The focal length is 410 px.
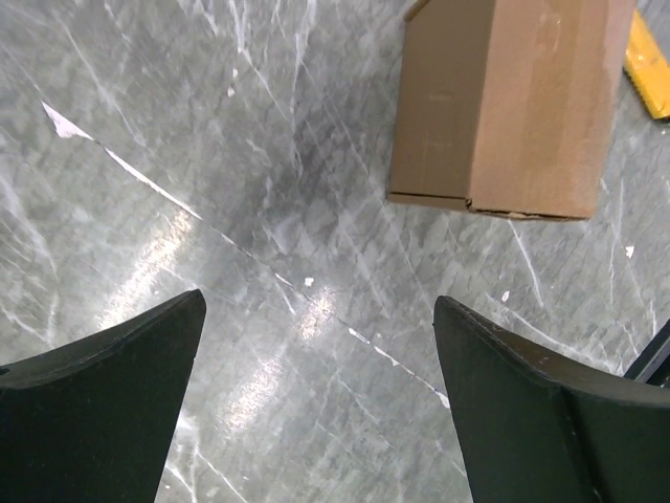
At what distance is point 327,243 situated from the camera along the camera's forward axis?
0.852 ft

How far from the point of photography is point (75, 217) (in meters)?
0.23

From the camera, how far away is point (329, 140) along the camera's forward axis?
0.25 m

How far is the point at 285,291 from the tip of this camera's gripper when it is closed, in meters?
0.11

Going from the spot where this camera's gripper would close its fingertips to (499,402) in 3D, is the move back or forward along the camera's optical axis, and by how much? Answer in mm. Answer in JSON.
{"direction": "back", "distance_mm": 59}

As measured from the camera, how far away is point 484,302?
0.950ft

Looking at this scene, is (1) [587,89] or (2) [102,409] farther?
(1) [587,89]

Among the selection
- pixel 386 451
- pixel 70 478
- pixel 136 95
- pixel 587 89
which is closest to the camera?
pixel 70 478

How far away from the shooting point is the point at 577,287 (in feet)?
0.99

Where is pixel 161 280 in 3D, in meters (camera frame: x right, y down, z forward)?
(-0.103, 0.016, 0.244)

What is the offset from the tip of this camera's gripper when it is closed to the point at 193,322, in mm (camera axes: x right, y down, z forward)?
(-42, 5, -10)

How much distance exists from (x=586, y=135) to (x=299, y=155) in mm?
148

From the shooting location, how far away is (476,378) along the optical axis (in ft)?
0.34

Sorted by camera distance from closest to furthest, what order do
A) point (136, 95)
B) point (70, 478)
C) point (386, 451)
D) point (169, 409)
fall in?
point (70, 478), point (169, 409), point (136, 95), point (386, 451)

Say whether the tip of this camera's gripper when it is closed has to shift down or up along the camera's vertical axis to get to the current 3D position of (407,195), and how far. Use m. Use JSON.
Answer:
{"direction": "up", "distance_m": 0.050}

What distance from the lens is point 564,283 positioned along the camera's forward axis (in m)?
0.30

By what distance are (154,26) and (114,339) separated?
7.61 inches

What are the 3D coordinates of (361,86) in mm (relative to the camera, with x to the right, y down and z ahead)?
(17, -101, 247)

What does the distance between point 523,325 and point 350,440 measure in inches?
5.95

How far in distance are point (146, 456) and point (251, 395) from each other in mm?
167

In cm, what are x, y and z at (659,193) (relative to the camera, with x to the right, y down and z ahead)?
(24.3, -4.5, 30.3)

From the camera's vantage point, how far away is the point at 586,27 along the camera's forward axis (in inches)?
6.23

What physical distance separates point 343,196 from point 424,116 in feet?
0.23

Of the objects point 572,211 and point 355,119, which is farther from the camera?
point 355,119

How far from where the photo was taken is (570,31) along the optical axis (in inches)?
6.20

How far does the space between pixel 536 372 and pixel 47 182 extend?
251 mm

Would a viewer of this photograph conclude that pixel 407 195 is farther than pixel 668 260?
No
